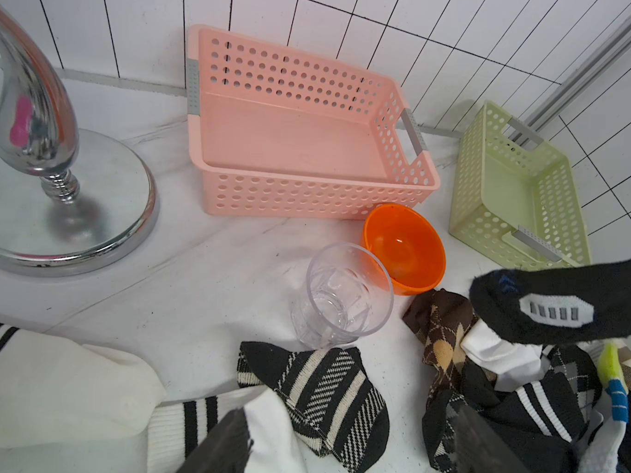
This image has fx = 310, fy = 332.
Along the approach vector, what's the offset from the TCP to the striped sock at column 327, row 398, in inches? Roughly is fine. Leave out the unit.

5

does the gripper need to shift left to line up with the striped sock at column 327, row 398
Return a boolean.

True

